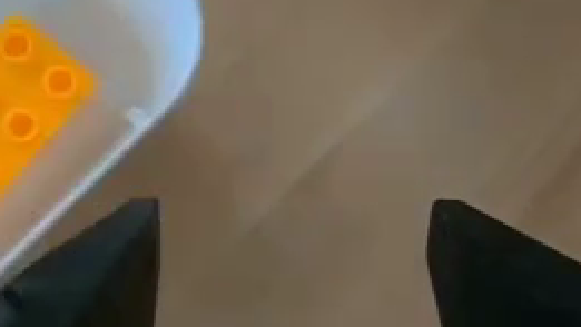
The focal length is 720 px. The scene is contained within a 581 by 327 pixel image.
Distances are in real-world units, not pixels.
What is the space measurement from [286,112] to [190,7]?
0.295 feet

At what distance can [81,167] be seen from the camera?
0.734ft

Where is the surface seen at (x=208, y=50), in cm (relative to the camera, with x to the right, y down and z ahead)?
(-2.7, -3.8, 23.5)

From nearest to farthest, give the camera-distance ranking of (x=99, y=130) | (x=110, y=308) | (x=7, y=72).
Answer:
1. (x=110, y=308)
2. (x=7, y=72)
3. (x=99, y=130)

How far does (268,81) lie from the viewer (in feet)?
0.785

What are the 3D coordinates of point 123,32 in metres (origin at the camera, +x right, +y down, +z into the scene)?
(-0.054, -0.042, 0.227)

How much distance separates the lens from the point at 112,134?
0.226 m

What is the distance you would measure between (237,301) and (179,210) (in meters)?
0.034

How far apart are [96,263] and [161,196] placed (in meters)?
0.148

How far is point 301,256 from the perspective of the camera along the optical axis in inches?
9.39

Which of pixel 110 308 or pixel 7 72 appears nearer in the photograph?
pixel 110 308

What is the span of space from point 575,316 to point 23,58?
0.168 m

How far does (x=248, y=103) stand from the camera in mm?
237

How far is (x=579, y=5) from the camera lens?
10.55 inches

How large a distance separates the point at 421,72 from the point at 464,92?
0.055ft

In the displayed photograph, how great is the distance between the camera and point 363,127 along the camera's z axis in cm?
24.6

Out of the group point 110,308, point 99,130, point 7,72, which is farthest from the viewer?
point 99,130

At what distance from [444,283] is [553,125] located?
0.177m

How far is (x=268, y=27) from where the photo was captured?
24.0 centimetres

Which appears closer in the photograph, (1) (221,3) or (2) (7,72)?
(2) (7,72)

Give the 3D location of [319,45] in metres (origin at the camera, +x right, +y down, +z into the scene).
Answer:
(0.009, -0.040, 0.244)

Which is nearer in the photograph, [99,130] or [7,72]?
[7,72]

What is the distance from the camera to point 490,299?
0.292ft
